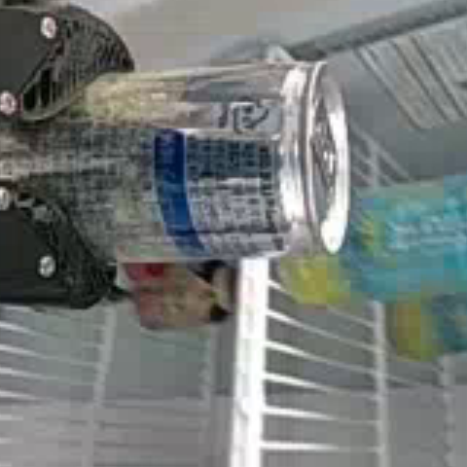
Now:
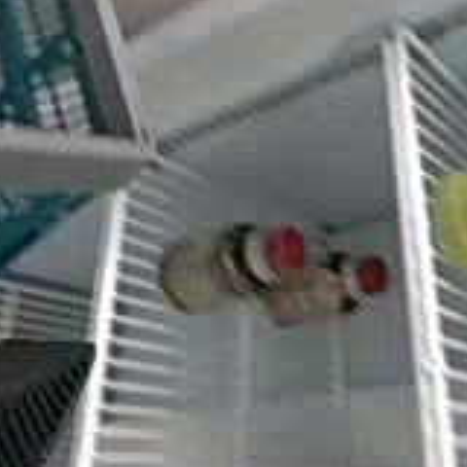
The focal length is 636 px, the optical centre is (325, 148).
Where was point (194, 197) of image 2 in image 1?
hidden
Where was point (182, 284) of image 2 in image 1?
hidden
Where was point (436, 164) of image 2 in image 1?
hidden
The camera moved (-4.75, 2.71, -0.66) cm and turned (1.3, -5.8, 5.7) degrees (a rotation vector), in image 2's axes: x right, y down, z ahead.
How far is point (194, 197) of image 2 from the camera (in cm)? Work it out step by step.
Same point in image 1: hidden, so can't triangulate
Depth ≈ 63.2 cm
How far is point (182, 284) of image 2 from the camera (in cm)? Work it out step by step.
Same point in image 1: hidden, so can't triangulate
Depth ≈ 53.6 cm
